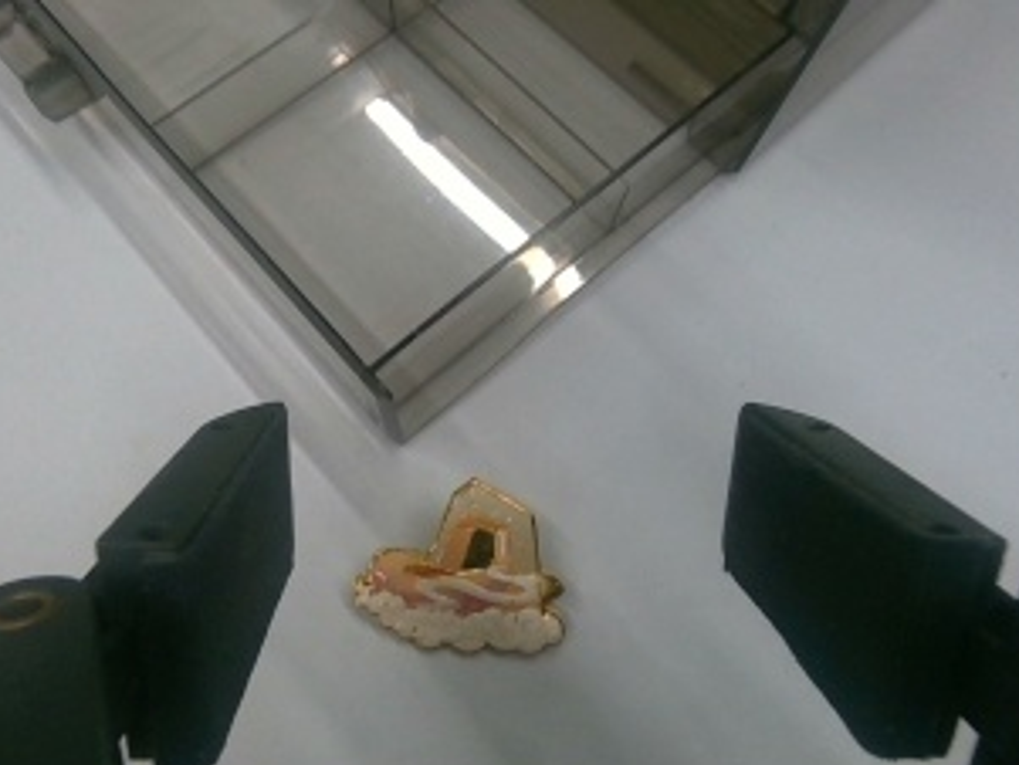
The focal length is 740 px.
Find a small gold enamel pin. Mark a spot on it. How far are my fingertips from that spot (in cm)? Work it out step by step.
Where the fingertips would meet: pixel (490, 448), depth ≈ 11.2 cm
Small gold enamel pin: pixel (462, 594), depth ≈ 12.9 cm
Forward = object depth − fingertip depth = 12.9 − 11.2 = 1.7 cm
Right of the fingertips ≈ -0.4 cm
Down from the fingertips ≈ 2.6 cm
Straight-line distance = √(forward² + right² + down²) = √(1.7² + (-0.4)² + 2.6²) = 3.1 cm
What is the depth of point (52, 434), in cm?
14.4
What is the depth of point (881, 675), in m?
0.071
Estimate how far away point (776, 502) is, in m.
0.086
